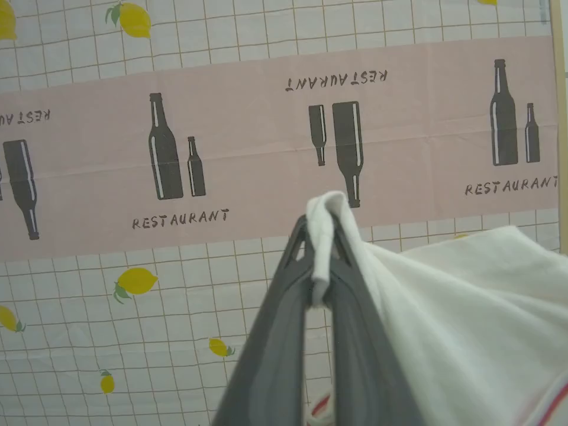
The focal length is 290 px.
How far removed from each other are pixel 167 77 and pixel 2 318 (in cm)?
57.2

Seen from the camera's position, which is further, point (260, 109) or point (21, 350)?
point (21, 350)

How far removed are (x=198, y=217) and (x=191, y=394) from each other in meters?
0.35

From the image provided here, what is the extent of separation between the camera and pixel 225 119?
499 millimetres

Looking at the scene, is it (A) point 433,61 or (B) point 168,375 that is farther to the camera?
(B) point 168,375

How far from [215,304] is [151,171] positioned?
264 millimetres

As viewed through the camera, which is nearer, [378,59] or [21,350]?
[378,59]

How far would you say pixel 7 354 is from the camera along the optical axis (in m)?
0.59

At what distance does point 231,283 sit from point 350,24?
49.7cm

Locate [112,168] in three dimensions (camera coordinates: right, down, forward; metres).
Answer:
(-0.303, -0.079, 0.525)

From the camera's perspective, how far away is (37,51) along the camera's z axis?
1.653ft

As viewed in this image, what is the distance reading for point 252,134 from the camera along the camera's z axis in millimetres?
500

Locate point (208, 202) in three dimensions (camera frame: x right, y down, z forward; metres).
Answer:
(-0.133, -0.019, 0.522)

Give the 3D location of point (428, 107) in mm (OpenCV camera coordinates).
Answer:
(248, -182, 473)

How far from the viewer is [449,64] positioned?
46.0 centimetres

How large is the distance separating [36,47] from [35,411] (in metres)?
0.71

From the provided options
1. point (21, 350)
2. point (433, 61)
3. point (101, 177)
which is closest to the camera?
point (433, 61)

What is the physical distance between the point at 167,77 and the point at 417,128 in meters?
0.44

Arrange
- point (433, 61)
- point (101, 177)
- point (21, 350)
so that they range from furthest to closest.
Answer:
point (21, 350)
point (101, 177)
point (433, 61)

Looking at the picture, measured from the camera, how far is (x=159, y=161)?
20.36 inches

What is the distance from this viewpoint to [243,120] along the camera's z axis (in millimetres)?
498

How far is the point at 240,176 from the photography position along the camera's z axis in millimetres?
511

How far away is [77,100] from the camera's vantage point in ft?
1.68
